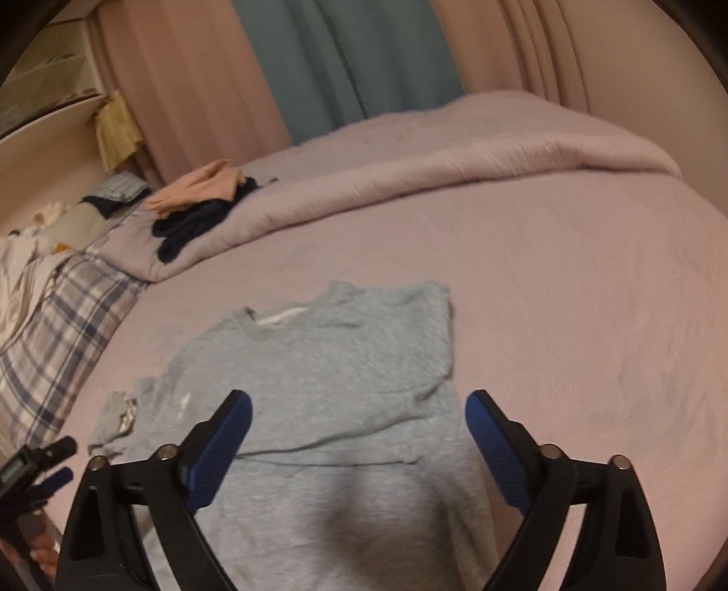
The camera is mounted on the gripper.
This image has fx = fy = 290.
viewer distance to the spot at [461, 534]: 0.126 m.
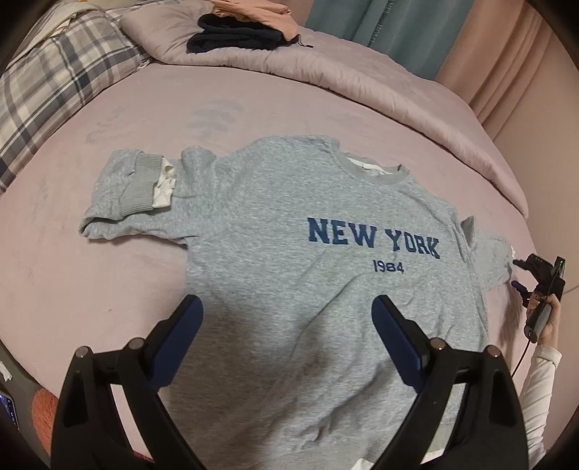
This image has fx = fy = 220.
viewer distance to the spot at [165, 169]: 0.232 m.
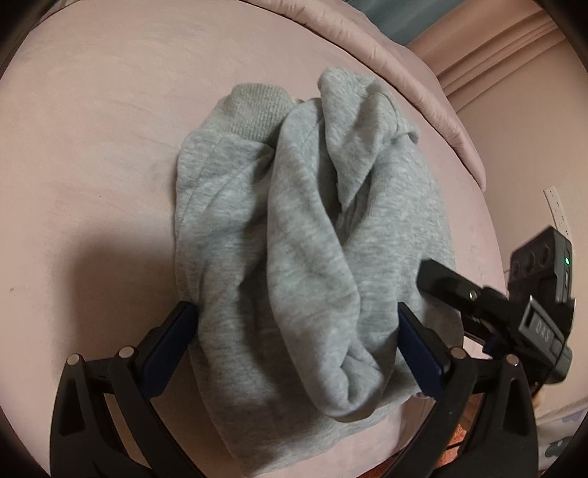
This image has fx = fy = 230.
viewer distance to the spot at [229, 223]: 0.105 m.
